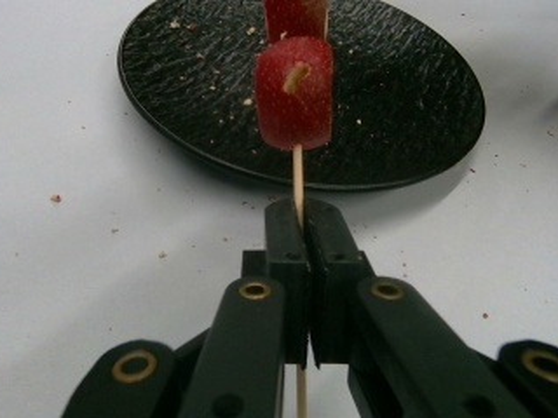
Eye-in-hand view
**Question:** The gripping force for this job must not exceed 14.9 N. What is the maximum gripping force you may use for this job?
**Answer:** The maximum gripping force is 14.9 N.

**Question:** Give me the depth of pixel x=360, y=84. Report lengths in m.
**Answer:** 0.24m.

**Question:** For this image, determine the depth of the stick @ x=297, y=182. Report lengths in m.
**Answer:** 0.10m.

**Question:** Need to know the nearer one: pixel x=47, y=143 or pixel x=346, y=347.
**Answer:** Pixel x=346, y=347.

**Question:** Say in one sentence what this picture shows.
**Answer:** It shows a dark two-fingered gripper holding a thin skewer with red pieces on it in front of a black plate on a white surface.

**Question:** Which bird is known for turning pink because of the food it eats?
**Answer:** The flamingo.

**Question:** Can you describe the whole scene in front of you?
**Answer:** My dark gripper jaws are closed around a thin wooden skewer with red, fruit-like pieces on it. Behind it, a black textured plate sits on a white surface, and small crumbs are scattered over both.

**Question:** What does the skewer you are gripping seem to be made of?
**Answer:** It seems to be made of wood.

